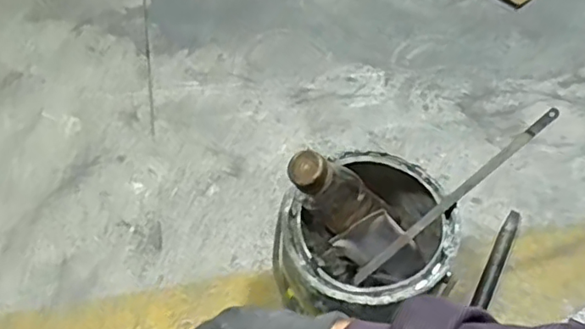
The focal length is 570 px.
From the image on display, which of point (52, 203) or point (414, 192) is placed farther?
point (52, 203)

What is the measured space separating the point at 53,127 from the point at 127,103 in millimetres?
102

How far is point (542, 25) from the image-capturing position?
0.907 metres

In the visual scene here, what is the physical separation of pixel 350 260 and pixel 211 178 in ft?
0.820

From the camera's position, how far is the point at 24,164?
732 millimetres

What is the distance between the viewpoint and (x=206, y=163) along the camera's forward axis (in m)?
0.736

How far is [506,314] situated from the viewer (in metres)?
0.615

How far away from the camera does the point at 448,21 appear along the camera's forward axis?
899 mm

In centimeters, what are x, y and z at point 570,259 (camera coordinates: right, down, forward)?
(32.0, 11.0, 65.6)

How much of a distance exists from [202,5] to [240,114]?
0.259m

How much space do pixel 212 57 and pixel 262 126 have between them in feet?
0.515

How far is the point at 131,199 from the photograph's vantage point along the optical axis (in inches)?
27.44

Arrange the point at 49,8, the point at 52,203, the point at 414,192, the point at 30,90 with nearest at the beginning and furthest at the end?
1. the point at 414,192
2. the point at 52,203
3. the point at 30,90
4. the point at 49,8

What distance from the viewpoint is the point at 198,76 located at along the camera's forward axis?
0.831 m

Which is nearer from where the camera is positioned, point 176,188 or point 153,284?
point 153,284

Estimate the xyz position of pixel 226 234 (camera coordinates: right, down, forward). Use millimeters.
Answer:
(-78, 83, 672)

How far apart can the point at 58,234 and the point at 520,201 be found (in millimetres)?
557

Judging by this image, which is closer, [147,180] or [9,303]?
[9,303]

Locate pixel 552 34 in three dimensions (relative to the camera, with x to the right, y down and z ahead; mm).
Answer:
(411, -206, 901)

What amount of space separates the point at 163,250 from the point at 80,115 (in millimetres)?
249

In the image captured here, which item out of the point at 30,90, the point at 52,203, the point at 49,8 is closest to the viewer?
the point at 52,203

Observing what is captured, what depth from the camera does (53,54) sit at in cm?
85.2

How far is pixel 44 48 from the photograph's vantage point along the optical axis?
2.822 ft
